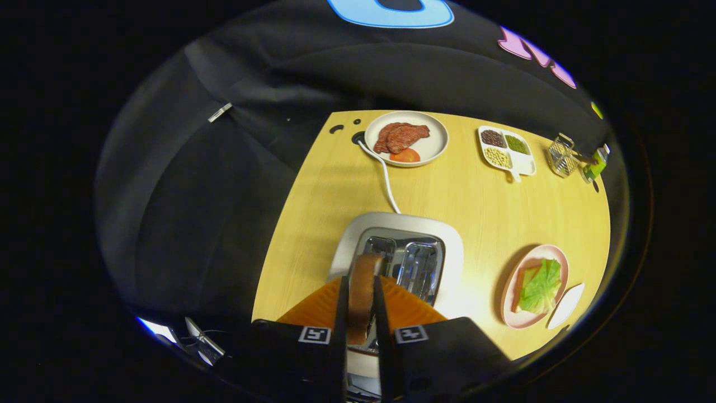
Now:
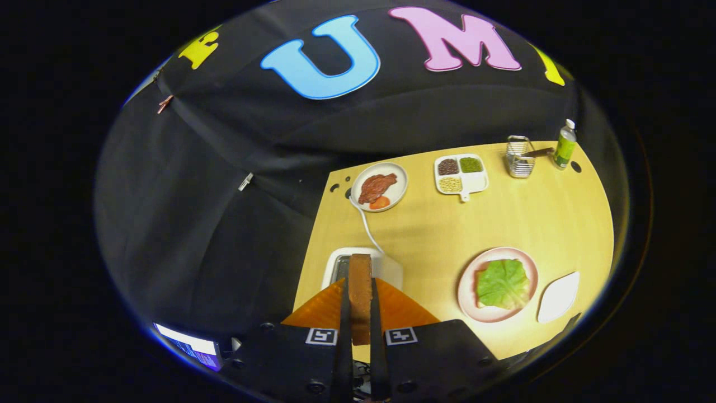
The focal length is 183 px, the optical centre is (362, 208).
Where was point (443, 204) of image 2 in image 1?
[488, 177]
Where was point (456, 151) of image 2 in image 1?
[499, 126]
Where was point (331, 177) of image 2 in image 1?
[333, 118]
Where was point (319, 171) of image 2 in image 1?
[313, 114]
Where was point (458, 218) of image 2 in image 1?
[505, 198]
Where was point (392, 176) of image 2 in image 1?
[425, 128]
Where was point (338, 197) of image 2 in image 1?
[340, 140]
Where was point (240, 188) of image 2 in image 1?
[210, 119]
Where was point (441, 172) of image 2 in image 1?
[485, 141]
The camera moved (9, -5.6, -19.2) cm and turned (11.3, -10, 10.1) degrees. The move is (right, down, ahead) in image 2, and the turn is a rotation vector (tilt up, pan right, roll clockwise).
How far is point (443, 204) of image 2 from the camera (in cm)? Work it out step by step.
Same point in image 1: (488, 177)
Lens distortion: too large to triangulate
Depth ≈ 48.4 cm
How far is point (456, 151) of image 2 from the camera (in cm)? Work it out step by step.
Same point in image 1: (499, 126)
Lens distortion: too large to triangulate
Depth ≈ 55.9 cm
